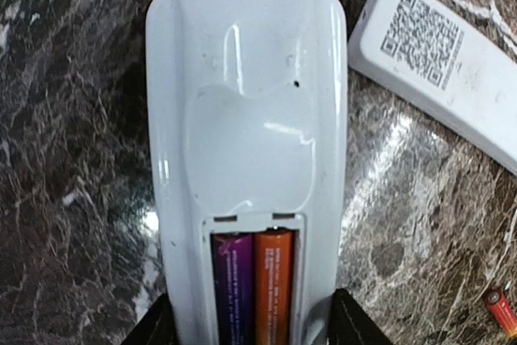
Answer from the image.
Q: Am I to the right of the orange-red battery at <494, 299>, meaning I should slide left? Format: JSON
A: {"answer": false}
Q: Check the wrist cam and decide if the hand goes up or down to aim at the orange-red battery at <494, 299>. Format: JSON
A: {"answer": "down"}
Q: How much should the hand move up or down, in its own frame, to line up with the orange battery at <272, 244> in cm? No need to be exact. Format: JSON Use signs: + is down.
A: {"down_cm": -3}
Q: Along the approach direction, how far is the orange-red battery at <494, 299> past the fingertips in cm? No need to be exact. Format: JSON
A: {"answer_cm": 1}
